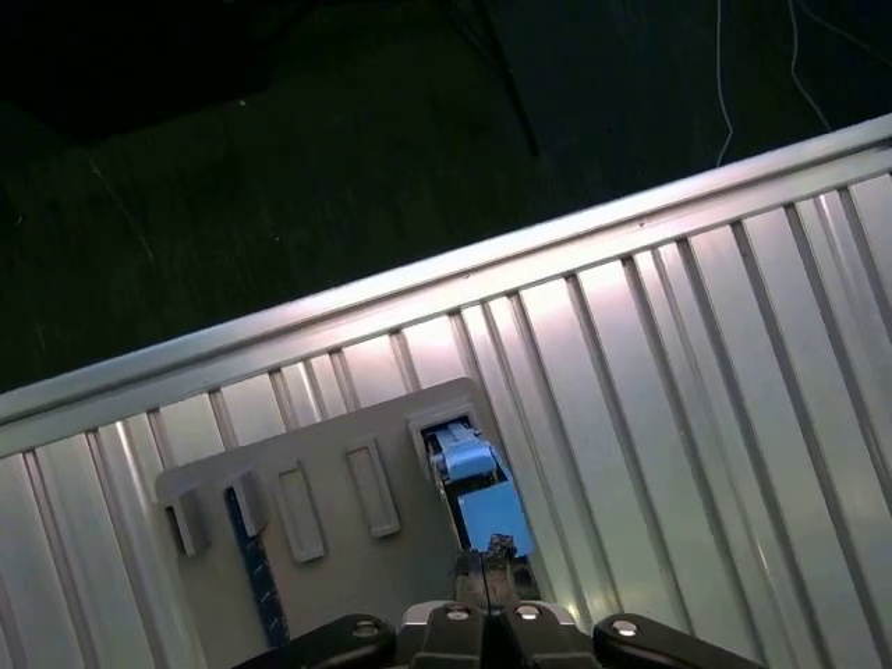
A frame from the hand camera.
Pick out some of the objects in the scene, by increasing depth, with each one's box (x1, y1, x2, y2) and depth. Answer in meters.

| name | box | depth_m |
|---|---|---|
| blue plastic clip | [433, 421, 534, 556] | 0.193 |
| dark blue strap | [224, 488, 290, 648] | 0.317 |
| gray plastic holder | [156, 379, 500, 669] | 0.335 |

